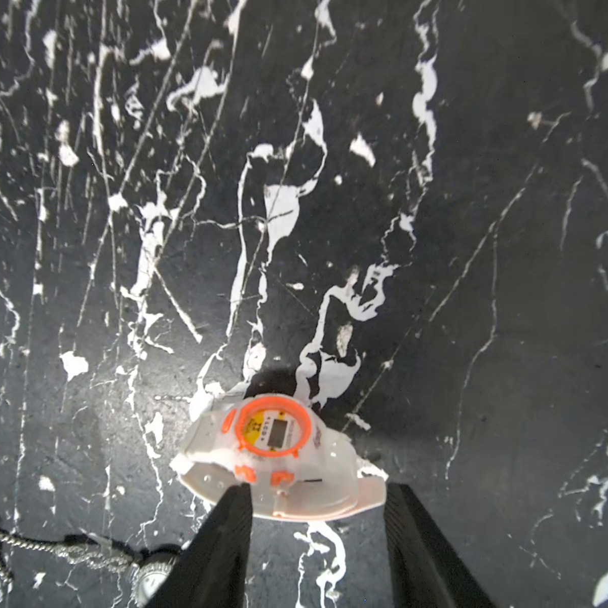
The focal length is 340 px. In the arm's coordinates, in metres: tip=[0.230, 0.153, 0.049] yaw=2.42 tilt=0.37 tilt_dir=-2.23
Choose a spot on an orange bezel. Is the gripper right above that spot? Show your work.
Orange bezel: pixel (273, 447)
Spot straight below the gripper: (325, 466)
Error right in the picture ≈ -0.016 m
Error up in the picture ≈ 0.007 m
Picture right, in the arm's axes = (cos(yaw), sin(yaw)) = (cos(2.42), sin(2.42)) = (-0.751, 0.661)
Picture up, in the arm's axes = (-sin(yaw), cos(yaw)) = (-0.661, -0.751)
Move = error right · picture right + error up · picture up = -0.016 · (-0.751, 0.661) + 0.007 · (-0.661, -0.751) = (0.007, -0.016) m
Goal = tip + move = (0.230, 0.153) + (0.007, -0.016) = (0.237, 0.137) m
Length of the move = √(0.007² + (-0.016)²) = 0.017 m
Lined up (within 0.02 m)? 0.017 < 0.02, so yes
